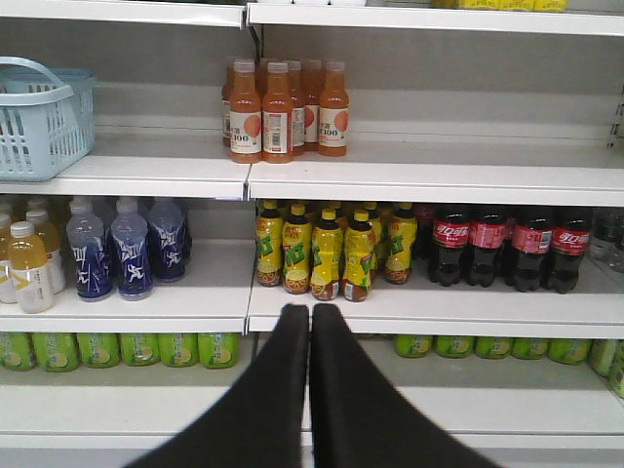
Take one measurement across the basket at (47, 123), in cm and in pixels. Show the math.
Actual size ≈ 18.4 cm
Opposite edges: (47, 68), (47, 178)
Apparent size = 178 - 68 = 110 px
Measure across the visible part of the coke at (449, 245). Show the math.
Actual size ≈ 6.6 cm
Opposite edges: (434, 243), (464, 247)
Apparent size = √((464 - 434)² + (247 - 243)²) = 30 px
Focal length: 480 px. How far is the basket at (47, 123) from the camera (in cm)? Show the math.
Depth = focal length · actual size / apparent size = 480 · 18.4 / 110 = 80.3 cm
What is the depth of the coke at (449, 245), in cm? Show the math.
Depth = focal length · actual size / apparent size = 480 · 6.6 / 30 = 105.6 cm
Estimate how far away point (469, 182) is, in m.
0.924
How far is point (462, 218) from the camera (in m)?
1.084
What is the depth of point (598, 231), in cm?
127.9
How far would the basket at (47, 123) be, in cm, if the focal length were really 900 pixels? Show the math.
Depth = focal length · actual size / apparent size = 900 · 18.4 / 110 = 150.5 cm
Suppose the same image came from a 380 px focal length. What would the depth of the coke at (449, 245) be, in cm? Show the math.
Depth = focal length · actual size / apparent size = 380 · 6.6 / 30 = 83.6 cm
